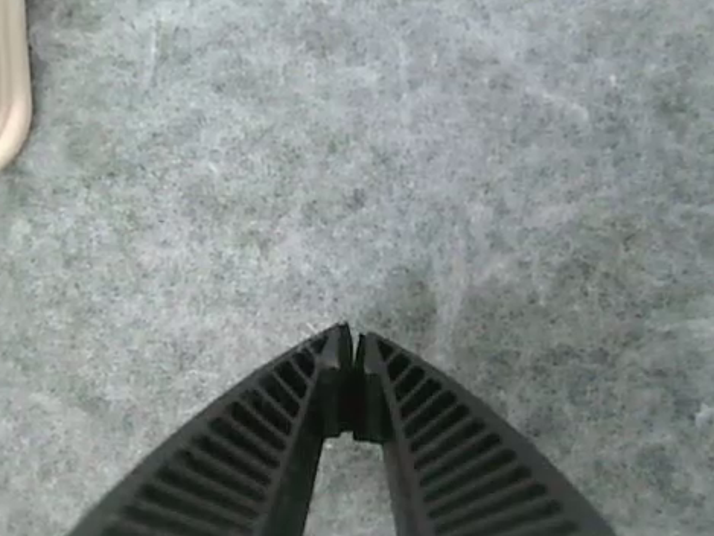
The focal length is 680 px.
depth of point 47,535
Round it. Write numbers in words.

Fifteen centimetres.

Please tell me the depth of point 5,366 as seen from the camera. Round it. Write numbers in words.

Sixteen centimetres.

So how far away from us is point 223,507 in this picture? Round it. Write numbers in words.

Nine centimetres.

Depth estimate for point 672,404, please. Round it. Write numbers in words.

Thirteen centimetres.

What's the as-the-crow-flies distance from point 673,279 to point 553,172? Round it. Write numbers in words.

Three centimetres.

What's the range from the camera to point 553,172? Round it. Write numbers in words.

Fourteen centimetres.

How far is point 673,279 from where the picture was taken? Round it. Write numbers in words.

Thirteen centimetres.

